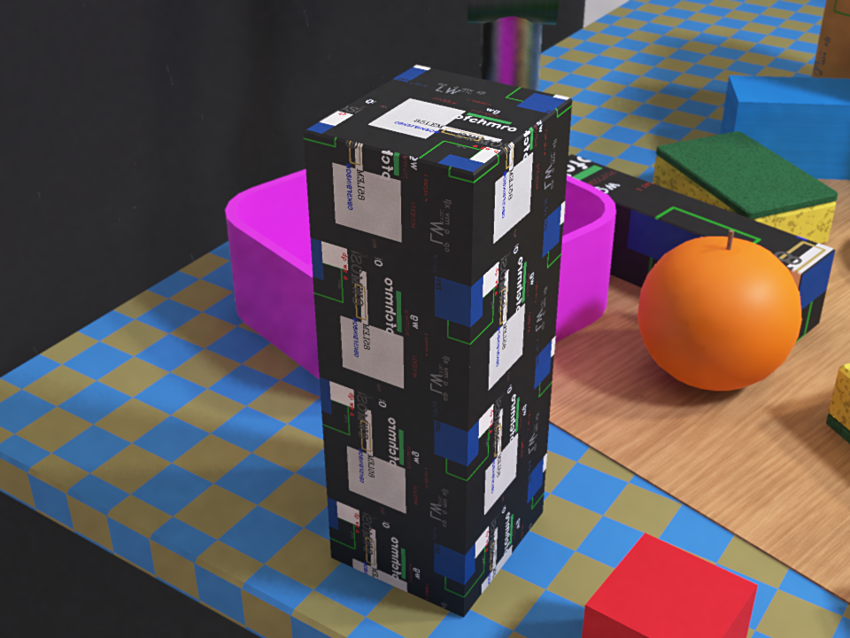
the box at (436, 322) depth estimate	394 mm
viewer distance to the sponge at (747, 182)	717 mm
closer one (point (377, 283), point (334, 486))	Point (377, 283)
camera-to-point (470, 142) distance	376 mm
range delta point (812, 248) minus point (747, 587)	203 mm
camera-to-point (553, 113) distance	398 mm
